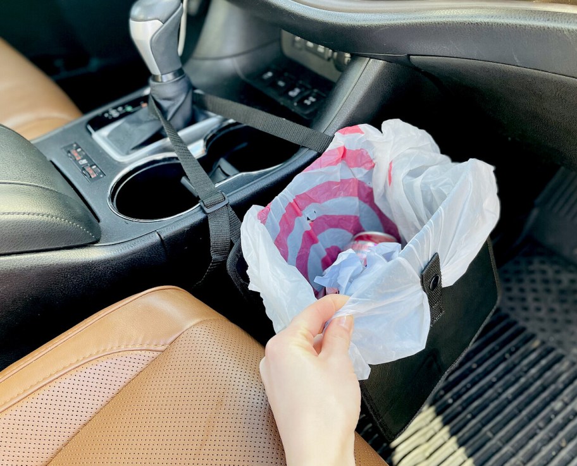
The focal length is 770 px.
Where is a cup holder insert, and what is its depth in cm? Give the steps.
Location: (217, 161)
Edges: (112, 207), (293, 143)
Span in the image = sqrt((293 - 112)^2 + (207 - 143)^2) = 192 px
True span ≈ 22.3 cm
Distance = focal length * true span / span in the image = 770 * 22.3 / 192 = 89.4 cm
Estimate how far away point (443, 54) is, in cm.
75.6
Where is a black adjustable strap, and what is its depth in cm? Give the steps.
Location: (209, 203)
Edges: (150, 97), (243, 293)
Span in the image = sqrt((243 - 150)^2 + (293 - 97)^2) = 217 px
True span ≈ 22.1 cm
Distance = focal length * true span / span in the image = 770 * 22.1 / 217 = 78.4 cm
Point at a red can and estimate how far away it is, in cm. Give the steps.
Location: (367, 243)
Edges: (343, 250), (391, 235)
Span in the image = sqrt((391 - 343)^2 + (250 - 235)^2) = 50 px
True span ≈ 5.4 cm
Distance = focal length * true span / span in the image = 770 * 5.4 / 50 = 83.2 cm
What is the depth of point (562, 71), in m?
0.689
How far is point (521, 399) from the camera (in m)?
0.947
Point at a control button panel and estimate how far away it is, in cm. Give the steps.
Location: (293, 87)
Edges: (256, 74), (324, 98)
Span in the image = sqrt((324 - 256)^2 + (98 - 74)^2) = 72 px
True span ≈ 9.1 cm
Distance = focal length * true span / span in the image = 770 * 9.1 / 72 = 97.3 cm
